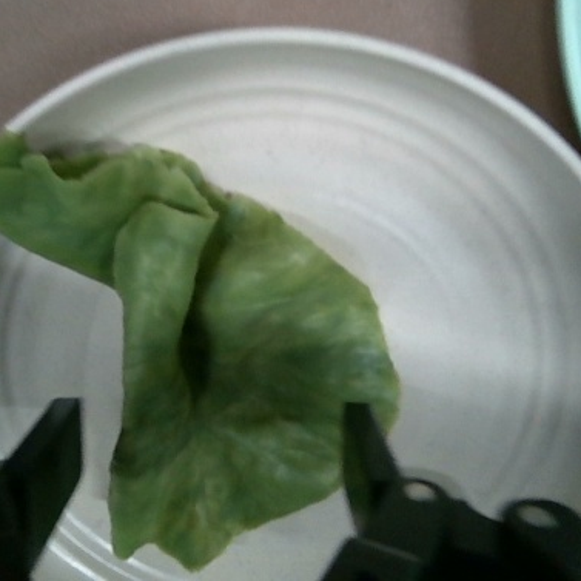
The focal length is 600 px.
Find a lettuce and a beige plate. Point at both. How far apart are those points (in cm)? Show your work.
Lettuce: pixel (216, 335), depth ≈ 15.0 cm
Beige plate: pixel (492, 242), depth ≈ 15.1 cm
Difference in the image plane ≈ 7.3 cm
Depth difference = 15.1 - 15.0 = 0.1 cm
Distance = sqrt(difference in the image plane^2 + depth difference^2) = sqrt(7.3^2 + 0.1^2) = 7.3 cm
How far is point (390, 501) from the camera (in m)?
0.110
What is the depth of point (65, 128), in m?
0.138
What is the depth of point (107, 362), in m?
0.165
